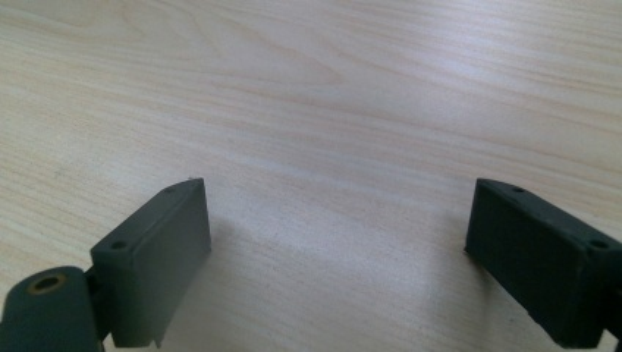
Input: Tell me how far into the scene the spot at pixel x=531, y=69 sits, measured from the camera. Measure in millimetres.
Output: Looks like 137 millimetres.
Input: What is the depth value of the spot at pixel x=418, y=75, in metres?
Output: It's about 0.136 metres away.
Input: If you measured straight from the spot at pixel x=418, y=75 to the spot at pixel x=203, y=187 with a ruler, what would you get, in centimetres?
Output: Somewhere around 10.1 centimetres.
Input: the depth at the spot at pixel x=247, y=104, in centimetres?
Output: I'd estimate 12.8 centimetres.
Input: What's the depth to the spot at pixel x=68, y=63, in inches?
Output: The camera is 5.5 inches from the spot at pixel x=68, y=63.
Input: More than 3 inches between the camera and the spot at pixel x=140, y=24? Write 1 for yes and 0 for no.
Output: 1
